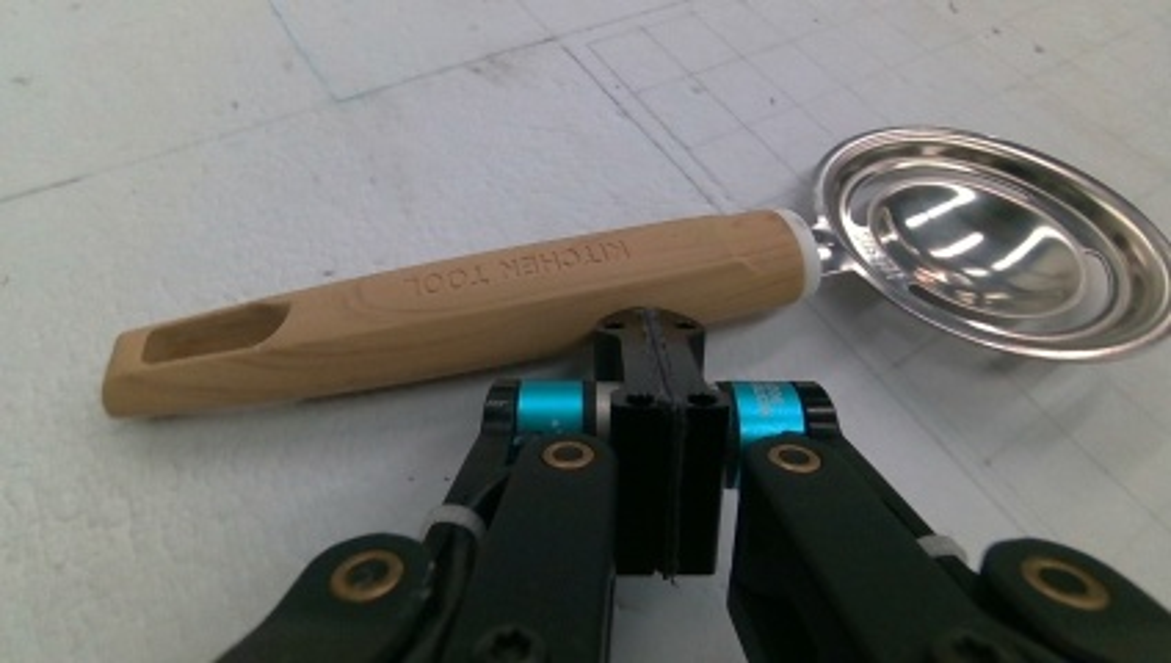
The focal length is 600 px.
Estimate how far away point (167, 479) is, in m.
0.097
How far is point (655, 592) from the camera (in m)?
0.095
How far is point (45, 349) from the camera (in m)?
0.106
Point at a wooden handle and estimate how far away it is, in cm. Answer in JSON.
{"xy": [457, 302], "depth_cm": 10.6}
